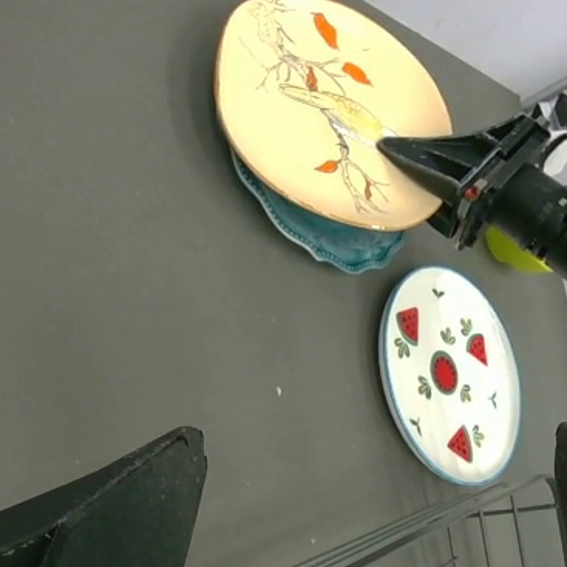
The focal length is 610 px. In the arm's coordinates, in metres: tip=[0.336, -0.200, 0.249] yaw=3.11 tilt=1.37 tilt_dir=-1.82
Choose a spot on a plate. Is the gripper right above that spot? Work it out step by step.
Plate: pixel (448, 368)
Going straight down, the gripper lands at: (44, 527)
Gap right in the picture ≈ 0.320 m
Gap up in the picture ≈ 0.176 m
Picture right, in the arm's axes = (cos(yaw), sin(yaw)) = (cos(3.11), sin(3.11)) = (-1.000, 0.032)
Picture up, in the arm's axes = (-sin(yaw), cos(yaw)) = (-0.032, -1.000)
Move = gap right × picture right + gap up × picture up = 0.320 × (-1.000, 0.032) + 0.176 × (-0.032, -1.000) = (-0.326, -0.166) m
New position = tip + move = (0.336, -0.200) + (-0.326, -0.166) = (0.010, -0.366) m
Length of the move = √((-0.326)² + (-0.166)²) = 0.366 m
Lined up (within 0.02 m)? 0.366 ≥ 0.02, so no
